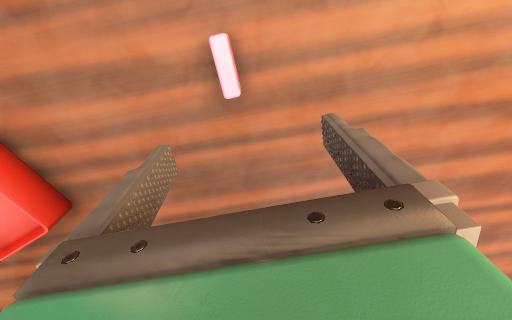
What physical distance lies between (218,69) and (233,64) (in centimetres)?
1.5

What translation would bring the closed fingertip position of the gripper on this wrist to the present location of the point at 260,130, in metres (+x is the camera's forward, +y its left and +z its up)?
(0.111, -0.012, 0.024)

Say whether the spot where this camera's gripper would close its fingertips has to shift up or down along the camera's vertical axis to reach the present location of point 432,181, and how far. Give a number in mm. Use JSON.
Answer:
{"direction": "down", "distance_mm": 19}

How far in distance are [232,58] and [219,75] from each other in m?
0.020

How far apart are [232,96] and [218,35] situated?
0.185ft

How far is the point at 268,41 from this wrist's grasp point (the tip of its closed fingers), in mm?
130

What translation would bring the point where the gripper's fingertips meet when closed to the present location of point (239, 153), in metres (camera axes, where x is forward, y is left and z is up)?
(0.124, 0.014, -0.003)

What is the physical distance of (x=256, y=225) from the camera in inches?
2.75

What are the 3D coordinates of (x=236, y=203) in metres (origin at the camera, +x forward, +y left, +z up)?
(0.343, 0.027, -0.059)

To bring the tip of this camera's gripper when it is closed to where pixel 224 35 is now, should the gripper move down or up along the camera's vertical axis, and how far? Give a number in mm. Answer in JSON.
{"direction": "up", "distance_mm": 103}

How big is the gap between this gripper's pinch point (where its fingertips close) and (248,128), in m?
0.113

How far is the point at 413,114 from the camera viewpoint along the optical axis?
0.959ft

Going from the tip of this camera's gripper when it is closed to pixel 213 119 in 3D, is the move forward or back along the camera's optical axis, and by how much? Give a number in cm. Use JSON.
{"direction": "forward", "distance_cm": 10.4}

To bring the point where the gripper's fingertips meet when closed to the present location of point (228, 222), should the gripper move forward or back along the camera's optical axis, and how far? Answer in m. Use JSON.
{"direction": "back", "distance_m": 0.112}

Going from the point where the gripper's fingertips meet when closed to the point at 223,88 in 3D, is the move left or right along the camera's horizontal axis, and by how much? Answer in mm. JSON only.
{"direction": "left", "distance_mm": 26}

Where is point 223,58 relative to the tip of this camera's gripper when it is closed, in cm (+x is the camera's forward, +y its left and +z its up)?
(5.2, 2.4, 8.5)

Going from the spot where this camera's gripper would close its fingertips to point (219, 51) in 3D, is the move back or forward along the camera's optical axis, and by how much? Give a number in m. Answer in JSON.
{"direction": "forward", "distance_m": 0.050}

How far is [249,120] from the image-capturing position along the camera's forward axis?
291mm

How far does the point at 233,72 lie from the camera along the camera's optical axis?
0.244m

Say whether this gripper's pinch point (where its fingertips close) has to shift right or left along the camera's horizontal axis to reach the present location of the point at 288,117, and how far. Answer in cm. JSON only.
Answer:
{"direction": "right", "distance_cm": 4.4}
